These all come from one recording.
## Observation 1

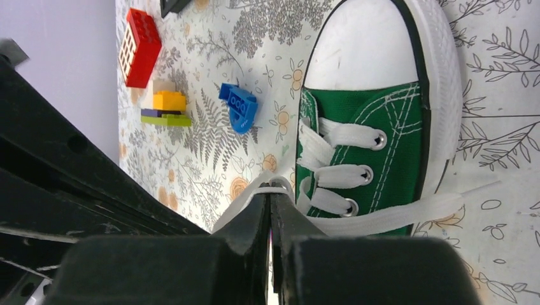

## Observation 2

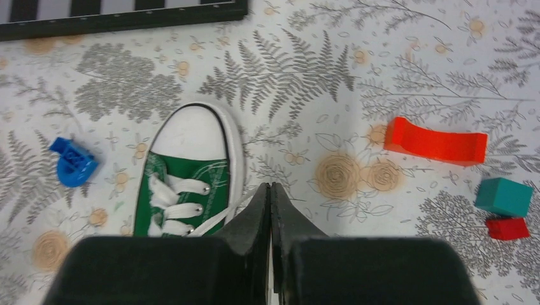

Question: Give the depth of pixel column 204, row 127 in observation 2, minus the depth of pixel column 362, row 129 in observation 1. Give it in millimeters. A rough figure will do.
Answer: 105

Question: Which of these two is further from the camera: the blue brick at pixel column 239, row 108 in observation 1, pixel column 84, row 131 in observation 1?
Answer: pixel column 84, row 131 in observation 1

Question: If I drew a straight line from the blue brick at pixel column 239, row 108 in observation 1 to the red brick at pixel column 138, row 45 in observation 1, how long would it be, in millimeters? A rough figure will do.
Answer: 250

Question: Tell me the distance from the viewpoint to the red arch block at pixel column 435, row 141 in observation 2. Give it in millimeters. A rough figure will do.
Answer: 244

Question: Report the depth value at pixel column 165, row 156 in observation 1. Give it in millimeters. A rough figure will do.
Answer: 424

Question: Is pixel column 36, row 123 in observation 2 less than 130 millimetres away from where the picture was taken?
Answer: No

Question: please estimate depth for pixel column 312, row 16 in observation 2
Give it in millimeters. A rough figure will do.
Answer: 287

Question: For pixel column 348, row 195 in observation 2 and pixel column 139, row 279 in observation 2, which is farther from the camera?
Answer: pixel column 348, row 195 in observation 2

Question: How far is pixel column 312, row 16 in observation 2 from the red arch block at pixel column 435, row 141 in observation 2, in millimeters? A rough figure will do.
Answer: 175

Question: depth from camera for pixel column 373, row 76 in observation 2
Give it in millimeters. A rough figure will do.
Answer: 269

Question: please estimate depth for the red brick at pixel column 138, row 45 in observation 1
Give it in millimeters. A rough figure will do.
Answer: 394

